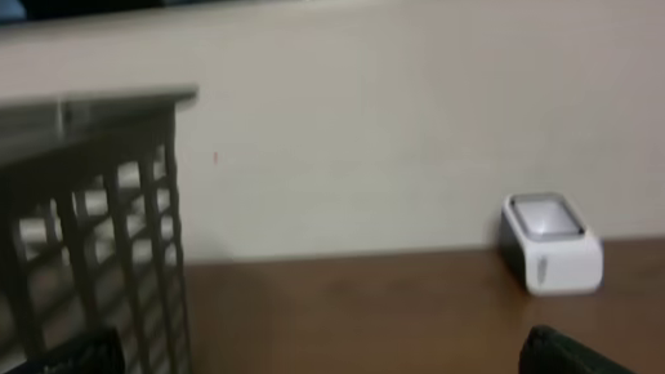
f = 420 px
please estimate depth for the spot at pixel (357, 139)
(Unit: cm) 60.6
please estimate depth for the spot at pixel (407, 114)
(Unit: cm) 59.4
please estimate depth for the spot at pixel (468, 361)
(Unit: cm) 41.0
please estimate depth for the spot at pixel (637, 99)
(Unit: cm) 58.2
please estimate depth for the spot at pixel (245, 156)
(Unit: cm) 61.7
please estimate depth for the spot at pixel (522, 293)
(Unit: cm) 51.9
